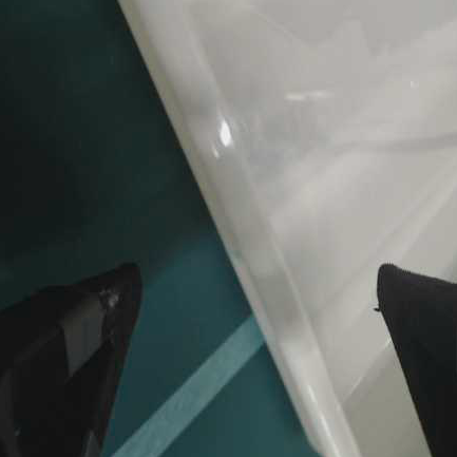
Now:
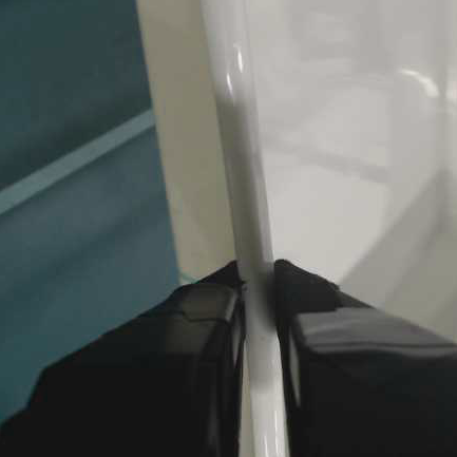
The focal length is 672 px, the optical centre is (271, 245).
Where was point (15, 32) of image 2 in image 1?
out of view
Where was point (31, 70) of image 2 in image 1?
out of view
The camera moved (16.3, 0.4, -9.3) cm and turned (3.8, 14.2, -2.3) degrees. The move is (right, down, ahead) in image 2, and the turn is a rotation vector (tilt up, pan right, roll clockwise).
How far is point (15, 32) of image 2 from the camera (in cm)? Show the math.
Match in image 1: out of view, so can't triangulate
Depth by eye ≈ 39.8 cm
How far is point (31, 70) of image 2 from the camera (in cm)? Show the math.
Match in image 1: out of view, so can't triangulate
Depth by eye ≈ 41.0 cm
